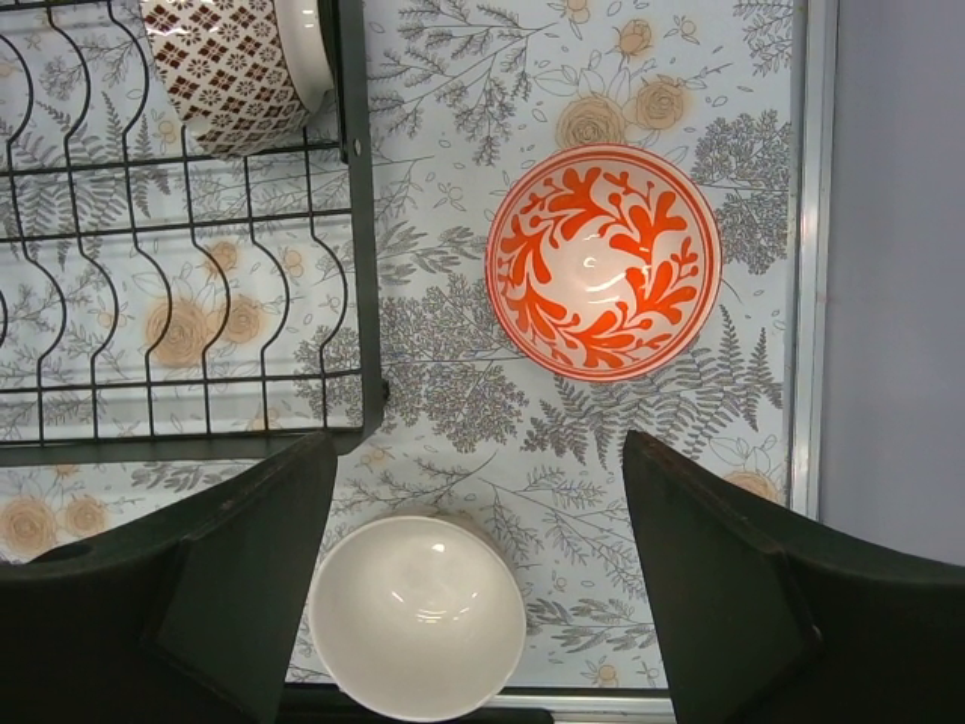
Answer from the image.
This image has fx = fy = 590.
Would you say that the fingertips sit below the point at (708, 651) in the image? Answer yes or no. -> No
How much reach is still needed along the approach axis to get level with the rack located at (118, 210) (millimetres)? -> 226 millimetres
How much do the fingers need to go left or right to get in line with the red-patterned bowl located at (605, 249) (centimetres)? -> Right by 6.9 centimetres
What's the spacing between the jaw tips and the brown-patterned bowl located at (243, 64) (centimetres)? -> 20.4 centimetres
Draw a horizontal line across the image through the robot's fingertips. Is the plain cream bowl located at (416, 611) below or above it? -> Below
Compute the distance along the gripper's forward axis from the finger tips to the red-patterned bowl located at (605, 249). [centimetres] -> 18.3 centimetres
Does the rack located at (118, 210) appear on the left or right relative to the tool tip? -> Left
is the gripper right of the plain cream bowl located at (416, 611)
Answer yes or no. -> Yes
